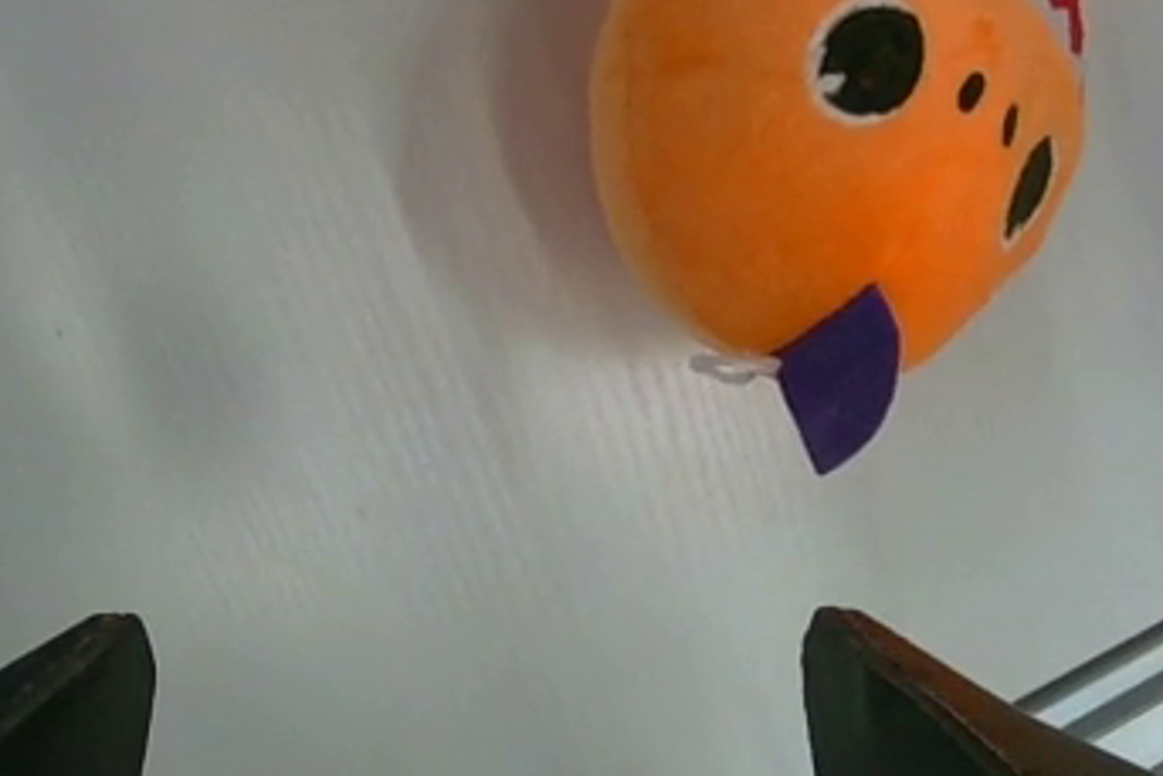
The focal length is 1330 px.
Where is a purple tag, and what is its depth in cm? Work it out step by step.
Location: (842, 364)
Edges: (793, 421), (900, 343)
Apparent size = sqrt((900 - 793)^2 + (421 - 343)^2) = 132 px
True size: about 2.6 cm
Depth = focal length * true size / apparent size = 1330 * 2.6 / 132 = 26.2 cm
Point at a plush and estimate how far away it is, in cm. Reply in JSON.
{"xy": [835, 86], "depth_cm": 24.4}
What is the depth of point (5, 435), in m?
0.29
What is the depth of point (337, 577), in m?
0.32
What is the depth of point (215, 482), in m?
0.31
